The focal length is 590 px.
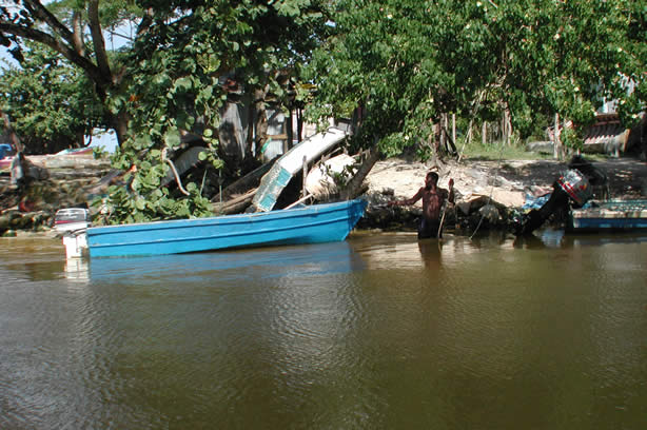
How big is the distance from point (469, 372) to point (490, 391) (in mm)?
360

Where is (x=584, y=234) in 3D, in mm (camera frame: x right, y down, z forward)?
(5603, 419, 12648)

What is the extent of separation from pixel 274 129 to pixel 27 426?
20.9 metres

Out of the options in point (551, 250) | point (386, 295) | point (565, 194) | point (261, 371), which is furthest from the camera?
point (565, 194)

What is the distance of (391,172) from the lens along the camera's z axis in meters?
19.7

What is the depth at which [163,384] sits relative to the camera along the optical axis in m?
4.09

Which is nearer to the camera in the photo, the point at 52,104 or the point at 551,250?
the point at 551,250

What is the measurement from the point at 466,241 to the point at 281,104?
6.50 metres

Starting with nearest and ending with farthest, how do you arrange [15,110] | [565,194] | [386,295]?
[386,295], [565,194], [15,110]

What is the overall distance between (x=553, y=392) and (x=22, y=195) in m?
19.5

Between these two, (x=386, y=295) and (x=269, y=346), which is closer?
(x=269, y=346)

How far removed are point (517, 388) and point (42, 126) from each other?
39.0 meters

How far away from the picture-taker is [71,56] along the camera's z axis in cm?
1502

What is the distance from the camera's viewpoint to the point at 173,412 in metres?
3.60

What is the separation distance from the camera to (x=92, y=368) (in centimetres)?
450

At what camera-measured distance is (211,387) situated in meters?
4.00

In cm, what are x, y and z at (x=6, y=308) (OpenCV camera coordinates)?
(-369, 109, 686)

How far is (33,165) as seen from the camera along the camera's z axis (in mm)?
20766

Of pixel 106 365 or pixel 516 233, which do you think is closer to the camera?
pixel 106 365

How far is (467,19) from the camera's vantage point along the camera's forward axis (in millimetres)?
9922

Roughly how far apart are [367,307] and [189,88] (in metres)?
7.70

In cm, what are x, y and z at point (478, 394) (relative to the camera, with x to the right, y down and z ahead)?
(98, 114, 372)

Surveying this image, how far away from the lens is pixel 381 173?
64.9 feet
